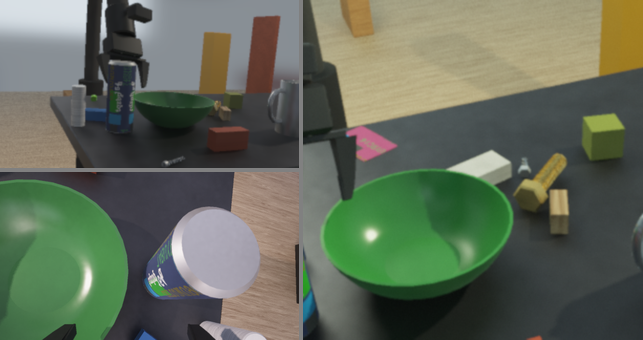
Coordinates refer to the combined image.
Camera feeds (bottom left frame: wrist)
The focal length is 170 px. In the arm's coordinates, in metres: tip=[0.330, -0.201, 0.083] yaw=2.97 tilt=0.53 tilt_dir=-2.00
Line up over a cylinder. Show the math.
Cylinder: pixel (230, 332)
Where the gripper would land: (127, 317)
Error right in the picture ~ 0.091 m
Error up in the picture ~ -0.008 m
Picture right, in the arm's axes = (cos(yaw), sin(yaw)) = (cos(2.97), sin(2.97)) = (-0.985, 0.171)
Picture up, in the arm's axes = (-sin(yaw), cos(yaw)) = (-0.171, -0.985)
Move = error right * picture right + error up * picture up = 0.091 * (-0.985, 0.171) + (-0.008) * (-0.171, -0.985) = (-0.088, 0.023) m
New position = tip + move = (0.330, -0.201) + (-0.088, 0.023) = (0.242, -0.178) m
Length of the move = sqrt((-0.088)**2 + 0.023**2) = 0.091 m
Lined up before moving (within 0.02 m)? 0.091 >= 0.02, so no
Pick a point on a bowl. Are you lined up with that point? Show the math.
Bowl: pixel (57, 262)
Where the gripper would land: (127, 317)
Error right in the picture ~ -0.083 m
Error up in the picture ~ 0.062 m
Picture right, in the arm's axes = (cos(yaw), sin(yaw)) = (cos(2.97), sin(2.97)) = (-0.985, 0.171)
Picture up, in the arm's axes = (-sin(yaw), cos(yaw)) = (-0.171, -0.985)
Move = error right * picture right + error up * picture up = -0.083 * (-0.985, 0.171) + 0.062 * (-0.171, -0.985) = (0.071, -0.075) m
New position = tip + move = (0.330, -0.201) + (0.071, -0.075) = (0.401, -0.276) m
Length of the move = sqrt(0.071**2 + (-0.075)**2) = 0.103 m
Lined up (within 0.02 m)? 0.103 >= 0.02, so no
